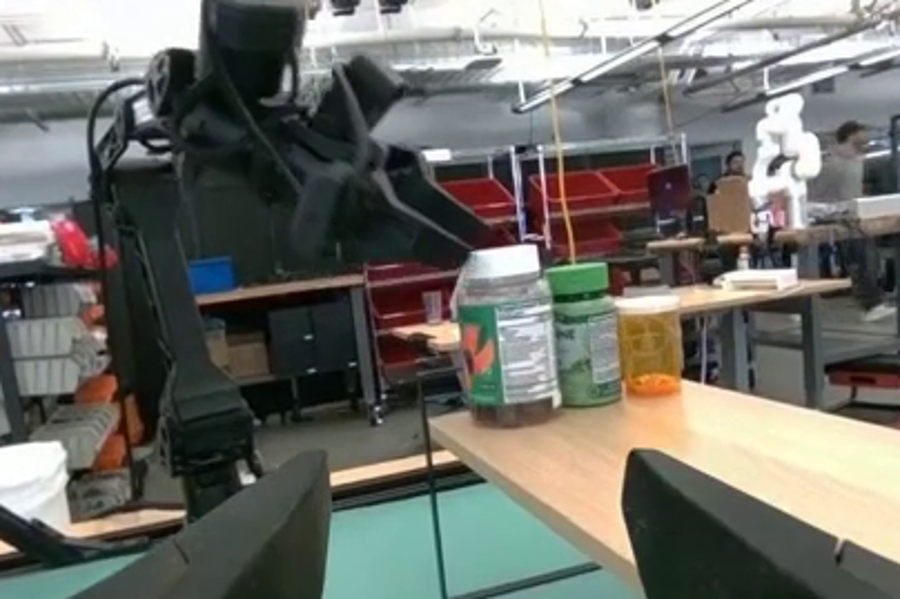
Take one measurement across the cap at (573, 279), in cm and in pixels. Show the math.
Physical size ≈ 4.1 cm
Endpoints: (549, 282), (609, 275)
Apparent size = √((609 - 549)² + (282 - 275)²) = 60 px
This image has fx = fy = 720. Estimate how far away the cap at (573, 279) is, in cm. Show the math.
Depth = focal length × physical size / apparent size = 720 × 4.1 / 60 = 49.2 cm
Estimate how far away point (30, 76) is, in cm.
461.7
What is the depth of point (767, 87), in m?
5.233
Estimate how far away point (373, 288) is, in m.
4.036
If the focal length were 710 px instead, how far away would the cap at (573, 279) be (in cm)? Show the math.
Depth = focal length × physical size / apparent size = 710 × 4.1 / 60 = 48.5 cm
